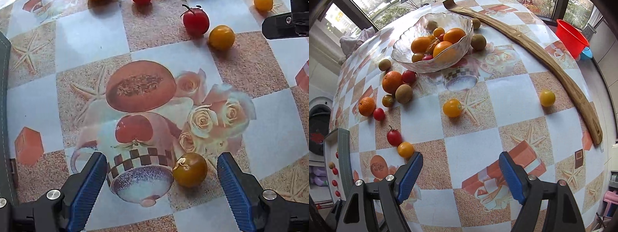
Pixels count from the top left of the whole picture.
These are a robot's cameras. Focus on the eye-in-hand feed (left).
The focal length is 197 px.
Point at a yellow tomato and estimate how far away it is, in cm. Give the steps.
Pixel: (189, 170)
Edge pixels: (177, 183), (203, 157)
Size in the image = sqrt((203 - 177)^2 + (183 - 157)^2) = 37 px
True size: about 2.3 cm
Distance = focal length * true size / size in the image = 197 * 2.3 / 37 = 12.2 cm
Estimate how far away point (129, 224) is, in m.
0.119
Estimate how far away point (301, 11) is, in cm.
8.0
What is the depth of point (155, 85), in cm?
14.9
